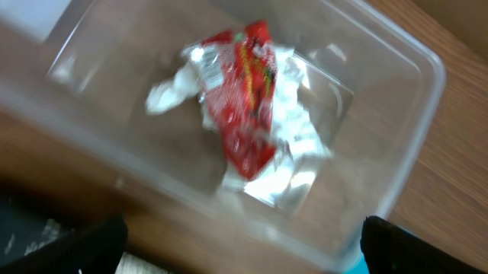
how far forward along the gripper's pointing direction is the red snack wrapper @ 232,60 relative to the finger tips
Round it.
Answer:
14 centimetres.
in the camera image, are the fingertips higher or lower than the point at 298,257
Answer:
The fingertips are higher in the camera image.
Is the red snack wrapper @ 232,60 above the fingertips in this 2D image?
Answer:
Yes.
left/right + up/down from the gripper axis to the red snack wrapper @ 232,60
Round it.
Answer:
1 centimetre to the left, 4 centimetres up.
